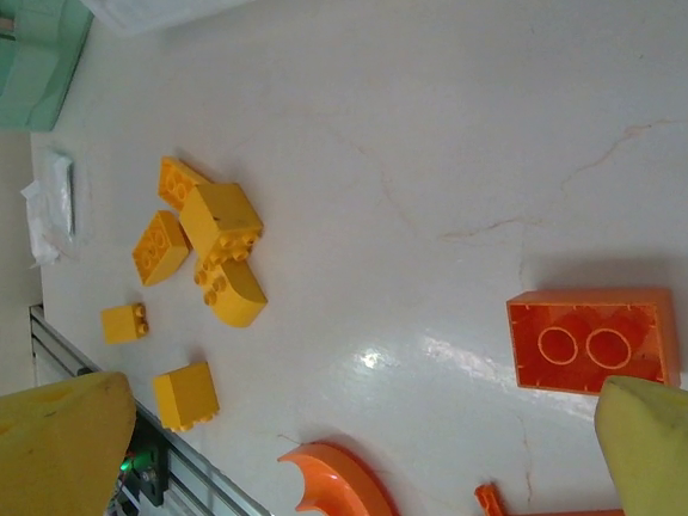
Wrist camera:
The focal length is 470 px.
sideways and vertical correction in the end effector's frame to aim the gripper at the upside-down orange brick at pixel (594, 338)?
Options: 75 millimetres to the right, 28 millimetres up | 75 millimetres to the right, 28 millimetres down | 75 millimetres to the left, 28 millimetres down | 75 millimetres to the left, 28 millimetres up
75 millimetres to the right, 28 millimetres down
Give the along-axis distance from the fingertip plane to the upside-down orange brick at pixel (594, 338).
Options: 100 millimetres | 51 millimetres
51 millimetres
